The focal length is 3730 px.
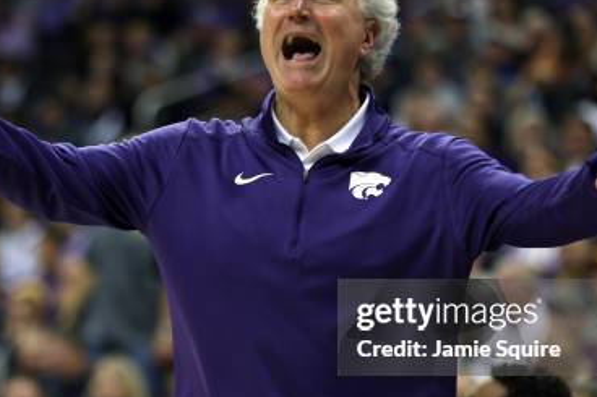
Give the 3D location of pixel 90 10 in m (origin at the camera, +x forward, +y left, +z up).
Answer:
(30.82, 1.72, 1.55)

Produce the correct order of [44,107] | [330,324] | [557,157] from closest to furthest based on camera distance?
[330,324]
[557,157]
[44,107]

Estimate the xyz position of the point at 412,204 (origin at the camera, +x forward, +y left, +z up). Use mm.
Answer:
(7113, -218, -12)

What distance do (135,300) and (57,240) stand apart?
3993mm

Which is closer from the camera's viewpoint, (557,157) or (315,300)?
(315,300)

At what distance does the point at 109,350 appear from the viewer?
1916 centimetres

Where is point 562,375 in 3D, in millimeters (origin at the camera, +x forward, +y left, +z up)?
(9985, -705, -473)

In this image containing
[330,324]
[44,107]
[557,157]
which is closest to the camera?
[330,324]

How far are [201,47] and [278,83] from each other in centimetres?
2084

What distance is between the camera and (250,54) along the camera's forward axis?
27722 mm

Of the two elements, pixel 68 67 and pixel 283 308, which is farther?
pixel 68 67

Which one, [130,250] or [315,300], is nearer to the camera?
[315,300]

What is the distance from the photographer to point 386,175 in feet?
23.7

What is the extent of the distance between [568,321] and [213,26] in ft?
59.8

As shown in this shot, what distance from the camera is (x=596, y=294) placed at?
12.5m

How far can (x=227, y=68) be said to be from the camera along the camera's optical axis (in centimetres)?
2697

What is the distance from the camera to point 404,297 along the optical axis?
7081 millimetres

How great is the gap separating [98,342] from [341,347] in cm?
1246

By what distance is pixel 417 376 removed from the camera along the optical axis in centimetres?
703

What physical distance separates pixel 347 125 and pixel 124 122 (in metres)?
19.5

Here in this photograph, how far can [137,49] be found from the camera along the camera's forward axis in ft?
94.6

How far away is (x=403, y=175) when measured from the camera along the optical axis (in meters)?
7.20

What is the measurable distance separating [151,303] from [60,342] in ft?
4.11
